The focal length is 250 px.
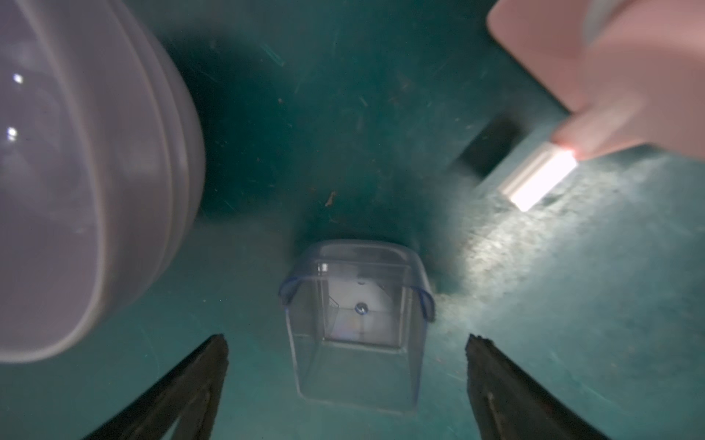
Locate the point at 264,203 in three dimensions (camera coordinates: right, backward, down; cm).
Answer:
(-3.9, -11.2, -0.4)

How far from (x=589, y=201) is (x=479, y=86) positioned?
0.188ft

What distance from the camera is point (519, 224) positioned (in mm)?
97

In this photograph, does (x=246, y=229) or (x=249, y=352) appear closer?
(x=246, y=229)

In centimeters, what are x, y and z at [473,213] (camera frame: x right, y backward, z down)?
(5.0, -9.9, 0.0)

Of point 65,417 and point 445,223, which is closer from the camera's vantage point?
point 445,223

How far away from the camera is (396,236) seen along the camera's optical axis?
107 mm

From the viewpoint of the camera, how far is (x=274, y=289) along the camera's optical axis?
125mm

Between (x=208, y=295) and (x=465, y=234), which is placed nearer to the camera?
(x=465, y=234)

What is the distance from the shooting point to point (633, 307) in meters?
0.099

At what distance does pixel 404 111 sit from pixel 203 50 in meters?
0.082

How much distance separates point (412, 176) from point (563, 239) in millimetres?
63

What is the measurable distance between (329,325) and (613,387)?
0.130 meters

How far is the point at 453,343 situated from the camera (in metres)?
0.117

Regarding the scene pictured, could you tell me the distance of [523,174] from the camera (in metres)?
0.078

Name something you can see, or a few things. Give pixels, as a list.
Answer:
- clear blue-tinted tray [357,323]

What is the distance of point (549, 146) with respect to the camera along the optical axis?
0.075 m

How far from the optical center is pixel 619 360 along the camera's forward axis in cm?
10.6
